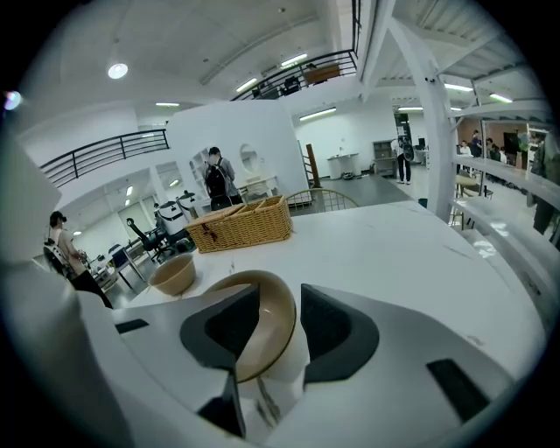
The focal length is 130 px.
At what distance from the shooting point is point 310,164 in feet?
12.115

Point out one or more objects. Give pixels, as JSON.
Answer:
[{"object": "round ceiling lamp", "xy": [117, 69]}]

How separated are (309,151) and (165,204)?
4318mm

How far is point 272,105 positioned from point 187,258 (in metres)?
2.897

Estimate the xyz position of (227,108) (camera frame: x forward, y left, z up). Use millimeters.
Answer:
(2255, 1136, 2495)

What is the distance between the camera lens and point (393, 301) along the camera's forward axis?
0.108m

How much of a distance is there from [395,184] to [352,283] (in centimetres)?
397.9

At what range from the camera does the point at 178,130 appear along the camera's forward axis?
2.936 metres

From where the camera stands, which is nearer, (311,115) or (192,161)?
(192,161)

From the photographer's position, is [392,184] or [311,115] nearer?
[392,184]

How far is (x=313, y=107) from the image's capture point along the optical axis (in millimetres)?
3517

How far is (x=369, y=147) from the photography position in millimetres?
3674

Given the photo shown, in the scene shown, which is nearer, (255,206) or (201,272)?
(201,272)

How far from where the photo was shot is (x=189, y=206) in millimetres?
3509

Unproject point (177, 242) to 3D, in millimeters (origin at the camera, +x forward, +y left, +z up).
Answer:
(2394, 2193, -452)

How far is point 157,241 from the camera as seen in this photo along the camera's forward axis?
2.362 m

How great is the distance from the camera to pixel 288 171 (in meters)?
2.506

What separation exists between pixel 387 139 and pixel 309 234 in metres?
5.479
